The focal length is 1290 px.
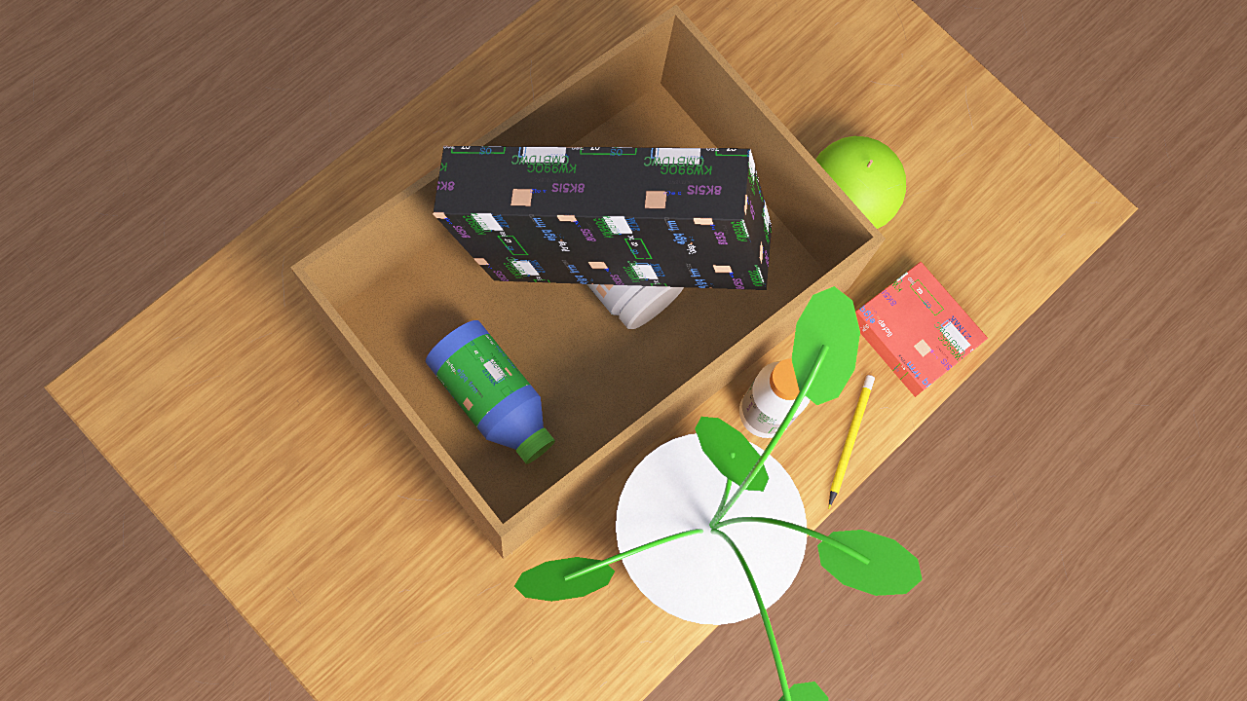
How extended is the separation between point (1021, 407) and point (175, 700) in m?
1.387

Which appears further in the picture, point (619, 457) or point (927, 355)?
point (927, 355)

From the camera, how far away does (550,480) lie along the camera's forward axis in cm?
105.6

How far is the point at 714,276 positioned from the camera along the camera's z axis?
0.998 metres

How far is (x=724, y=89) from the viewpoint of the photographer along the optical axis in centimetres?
106.7

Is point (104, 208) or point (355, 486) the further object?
point (104, 208)

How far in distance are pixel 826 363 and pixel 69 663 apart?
5.077 feet

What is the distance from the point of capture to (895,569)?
2.523ft

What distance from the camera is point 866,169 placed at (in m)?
1.076

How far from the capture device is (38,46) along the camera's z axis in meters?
2.150

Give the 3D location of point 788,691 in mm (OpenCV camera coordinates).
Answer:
(99, 205, 771)

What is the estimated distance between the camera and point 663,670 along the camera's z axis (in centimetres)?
102.2

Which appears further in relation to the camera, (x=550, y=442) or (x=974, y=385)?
(x=974, y=385)

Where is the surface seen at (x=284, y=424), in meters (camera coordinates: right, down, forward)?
(-0.278, 0.060, 1.055)

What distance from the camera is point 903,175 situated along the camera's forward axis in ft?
3.590

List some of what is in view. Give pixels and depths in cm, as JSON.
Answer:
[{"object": "box", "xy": [608, 214], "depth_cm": 90.1}, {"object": "bottle", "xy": [491, 390], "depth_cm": 101.7}]

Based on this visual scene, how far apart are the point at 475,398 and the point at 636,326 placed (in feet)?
0.503

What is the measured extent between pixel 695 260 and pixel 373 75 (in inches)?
53.81
